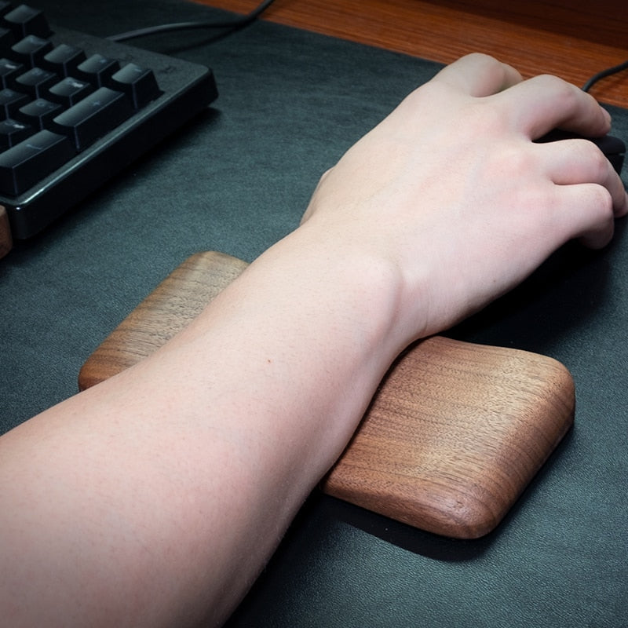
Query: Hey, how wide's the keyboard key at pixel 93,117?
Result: Measured across, the keyboard key at pixel 93,117 comes to 16 millimetres.
